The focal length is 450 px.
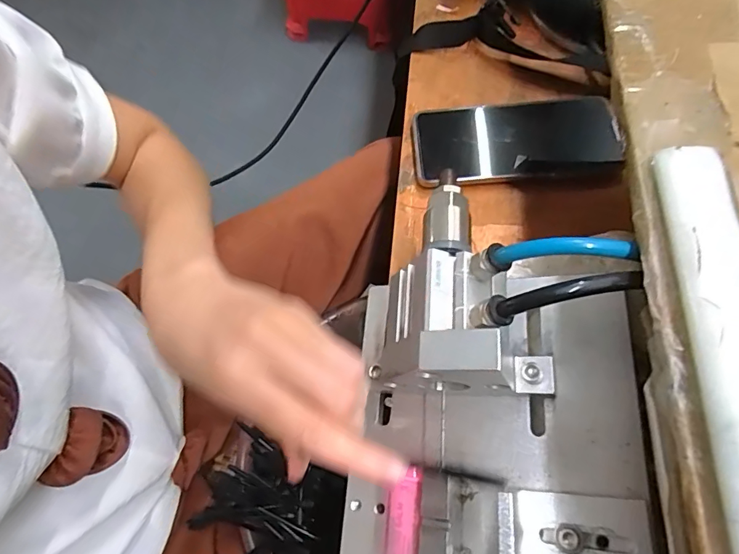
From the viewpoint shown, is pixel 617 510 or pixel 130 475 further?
pixel 130 475

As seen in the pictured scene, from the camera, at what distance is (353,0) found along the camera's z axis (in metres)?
1.37

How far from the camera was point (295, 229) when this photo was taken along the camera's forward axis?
1.498 ft

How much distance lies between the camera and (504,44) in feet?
1.36

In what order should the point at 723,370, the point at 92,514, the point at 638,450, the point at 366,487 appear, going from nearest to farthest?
the point at 723,370, the point at 638,450, the point at 366,487, the point at 92,514

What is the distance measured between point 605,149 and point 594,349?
218 mm

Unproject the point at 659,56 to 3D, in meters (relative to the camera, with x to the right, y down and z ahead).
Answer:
(0.149, -0.113, 0.231)

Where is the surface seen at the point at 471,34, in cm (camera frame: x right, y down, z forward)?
(9.5, -22.8, 42.1)

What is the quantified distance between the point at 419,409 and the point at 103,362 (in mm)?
240

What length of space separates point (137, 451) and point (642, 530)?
0.33 m

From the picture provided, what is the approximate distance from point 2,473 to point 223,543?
247mm

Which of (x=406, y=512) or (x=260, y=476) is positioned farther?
(x=260, y=476)

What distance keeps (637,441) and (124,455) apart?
1.099 ft

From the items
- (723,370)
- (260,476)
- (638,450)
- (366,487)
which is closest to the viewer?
(723,370)

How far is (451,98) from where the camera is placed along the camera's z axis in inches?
16.14

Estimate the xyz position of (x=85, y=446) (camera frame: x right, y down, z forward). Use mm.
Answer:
(-181, 108, 287)

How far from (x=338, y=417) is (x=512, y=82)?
35.8 cm

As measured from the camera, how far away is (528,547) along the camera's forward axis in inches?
8.59

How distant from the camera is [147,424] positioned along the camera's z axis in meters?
0.35

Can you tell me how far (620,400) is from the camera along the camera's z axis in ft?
0.77

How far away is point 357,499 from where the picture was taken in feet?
0.87

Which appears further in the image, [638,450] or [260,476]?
[260,476]

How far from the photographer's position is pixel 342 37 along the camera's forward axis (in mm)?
1439
